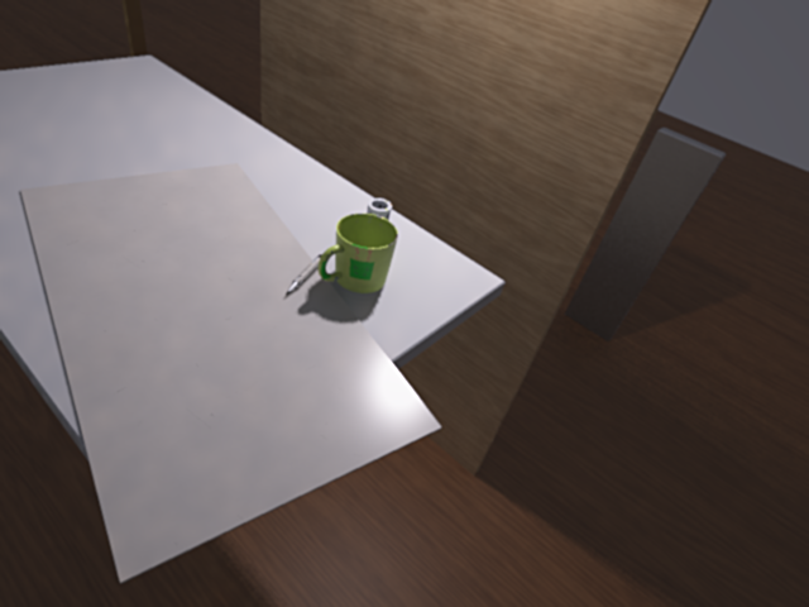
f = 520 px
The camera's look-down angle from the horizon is 41 deg.
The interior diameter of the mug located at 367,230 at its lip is 0.072 m.
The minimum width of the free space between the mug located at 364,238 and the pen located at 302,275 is 0.018 m.
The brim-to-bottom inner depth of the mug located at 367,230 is 0.069 m.
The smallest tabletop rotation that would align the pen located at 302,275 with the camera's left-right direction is 68 deg.
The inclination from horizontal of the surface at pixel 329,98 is 90 deg.
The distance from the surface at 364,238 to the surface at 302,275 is 0.096 m.
